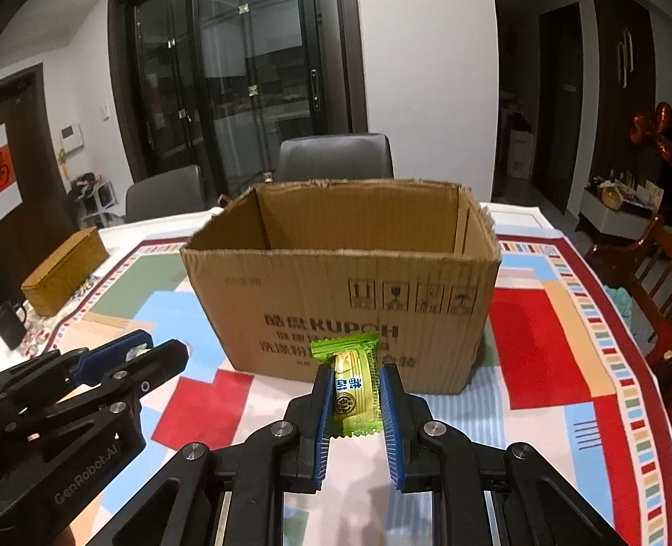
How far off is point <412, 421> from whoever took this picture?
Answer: Somewhere near 77mm.
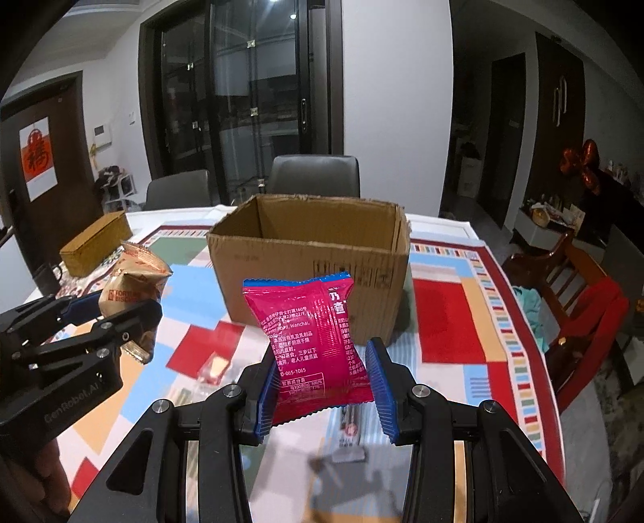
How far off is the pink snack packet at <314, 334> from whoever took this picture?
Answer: Somewhere near 99mm.
